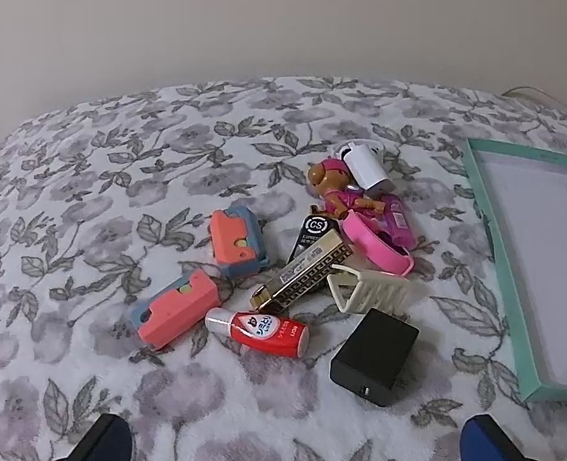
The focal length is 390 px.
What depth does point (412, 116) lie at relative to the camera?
19.52 inches

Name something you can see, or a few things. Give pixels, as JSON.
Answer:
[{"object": "pink band", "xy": [374, 245]}]

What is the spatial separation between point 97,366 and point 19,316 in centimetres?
12.9

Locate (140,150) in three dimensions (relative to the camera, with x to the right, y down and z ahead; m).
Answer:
(-0.196, -0.117, 0.504)

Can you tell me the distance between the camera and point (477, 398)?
22.2 centimetres

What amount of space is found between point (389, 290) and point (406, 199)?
0.461 feet

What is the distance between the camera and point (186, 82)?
69.2 centimetres

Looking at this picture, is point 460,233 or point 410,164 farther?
point 410,164

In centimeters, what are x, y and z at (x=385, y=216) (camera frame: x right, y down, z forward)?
(9.0, -1.4, 33.7)

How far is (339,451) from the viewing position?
0.684 feet

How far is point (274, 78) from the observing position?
0.619m

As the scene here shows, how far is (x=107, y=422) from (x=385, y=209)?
0.299 metres

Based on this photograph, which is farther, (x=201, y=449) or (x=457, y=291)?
(x=457, y=291)

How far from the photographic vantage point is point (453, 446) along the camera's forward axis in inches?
7.91

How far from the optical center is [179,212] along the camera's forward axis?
1.284ft

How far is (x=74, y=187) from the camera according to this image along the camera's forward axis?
0.465 meters

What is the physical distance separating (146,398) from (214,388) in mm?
52

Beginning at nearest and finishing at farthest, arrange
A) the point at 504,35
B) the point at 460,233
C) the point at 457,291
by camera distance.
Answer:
the point at 457,291 → the point at 460,233 → the point at 504,35
